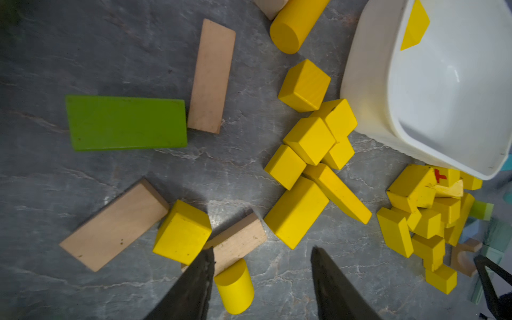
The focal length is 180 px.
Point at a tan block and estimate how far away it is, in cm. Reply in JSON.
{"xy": [238, 238], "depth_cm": 16.2}
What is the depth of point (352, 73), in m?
0.18
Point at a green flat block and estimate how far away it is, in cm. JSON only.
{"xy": [126, 123], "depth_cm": 10.8}
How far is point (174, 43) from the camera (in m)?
0.14
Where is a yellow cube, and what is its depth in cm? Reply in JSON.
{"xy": [182, 232], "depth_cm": 12.8}
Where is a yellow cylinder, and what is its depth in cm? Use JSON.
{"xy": [235, 288], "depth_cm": 15.1}
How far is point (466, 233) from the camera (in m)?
0.34
